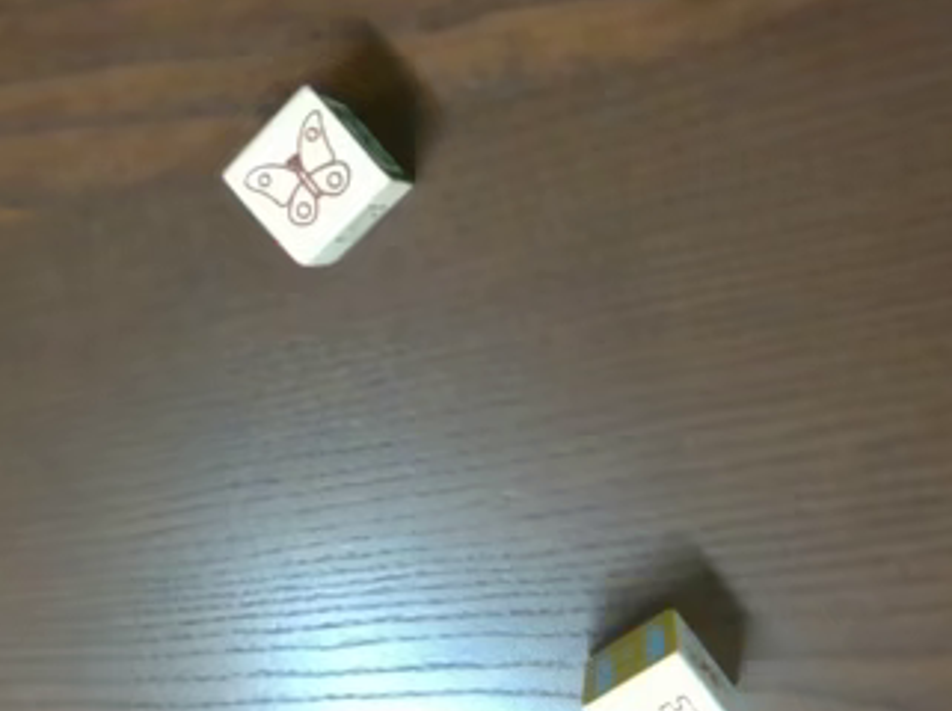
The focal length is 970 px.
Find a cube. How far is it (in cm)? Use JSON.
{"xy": [312, 179], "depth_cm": 22.6}
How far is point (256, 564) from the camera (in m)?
0.289
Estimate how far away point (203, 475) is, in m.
0.285
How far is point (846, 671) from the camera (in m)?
0.259
